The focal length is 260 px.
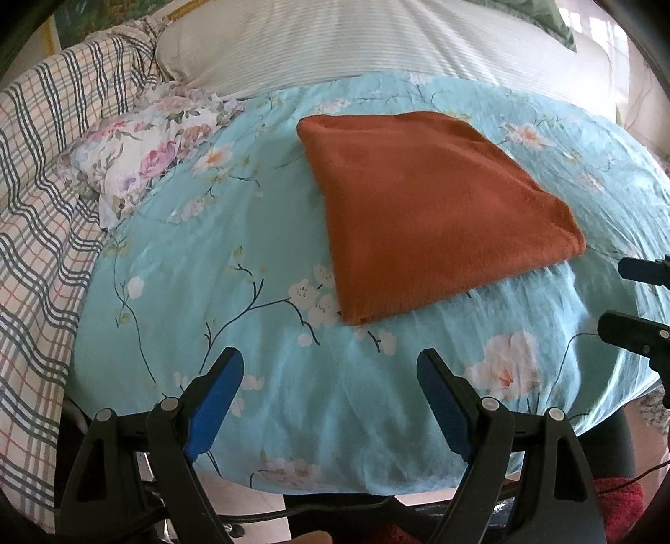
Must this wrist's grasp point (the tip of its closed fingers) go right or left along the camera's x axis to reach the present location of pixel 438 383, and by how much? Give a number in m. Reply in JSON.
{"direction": "right", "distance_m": 0.044}

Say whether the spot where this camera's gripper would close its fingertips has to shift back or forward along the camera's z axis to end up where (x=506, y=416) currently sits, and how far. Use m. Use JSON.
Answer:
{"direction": "back", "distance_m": 0.070}

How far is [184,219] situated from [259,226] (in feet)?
0.44

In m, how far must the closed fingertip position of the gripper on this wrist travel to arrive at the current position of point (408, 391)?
0.06

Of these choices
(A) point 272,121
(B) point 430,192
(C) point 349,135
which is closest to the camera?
(B) point 430,192

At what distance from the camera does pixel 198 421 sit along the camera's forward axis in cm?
6.7

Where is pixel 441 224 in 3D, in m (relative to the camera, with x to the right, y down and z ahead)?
(0.084, -0.043, 0.178)

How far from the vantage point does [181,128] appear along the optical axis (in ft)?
1.40

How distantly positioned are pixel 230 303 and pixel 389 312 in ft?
0.43

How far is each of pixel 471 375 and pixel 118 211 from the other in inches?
22.75

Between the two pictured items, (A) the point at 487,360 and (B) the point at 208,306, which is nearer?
(A) the point at 487,360

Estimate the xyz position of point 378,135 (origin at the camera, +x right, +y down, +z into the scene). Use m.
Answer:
(0.058, -0.173, 0.271)

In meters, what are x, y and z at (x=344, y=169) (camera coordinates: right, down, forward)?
(0.014, -0.104, 0.226)

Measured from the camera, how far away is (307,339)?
177 millimetres

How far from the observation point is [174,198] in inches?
13.82

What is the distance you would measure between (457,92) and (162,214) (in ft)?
2.06

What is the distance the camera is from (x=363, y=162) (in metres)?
0.23

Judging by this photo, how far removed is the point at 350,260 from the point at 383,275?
0.03 m

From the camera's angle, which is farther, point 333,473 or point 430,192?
point 430,192

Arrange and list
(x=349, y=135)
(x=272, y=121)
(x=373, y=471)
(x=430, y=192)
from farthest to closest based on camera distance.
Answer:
(x=272, y=121) → (x=349, y=135) → (x=430, y=192) → (x=373, y=471)

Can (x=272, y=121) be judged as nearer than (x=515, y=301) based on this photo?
No

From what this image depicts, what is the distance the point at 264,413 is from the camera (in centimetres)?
15.4

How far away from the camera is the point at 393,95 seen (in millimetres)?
415

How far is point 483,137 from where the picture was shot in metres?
0.24

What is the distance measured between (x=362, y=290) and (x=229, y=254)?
150 mm

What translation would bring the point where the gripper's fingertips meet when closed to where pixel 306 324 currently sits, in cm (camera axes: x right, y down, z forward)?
(-1.7, -0.4, 5.4)

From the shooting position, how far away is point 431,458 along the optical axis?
127 millimetres
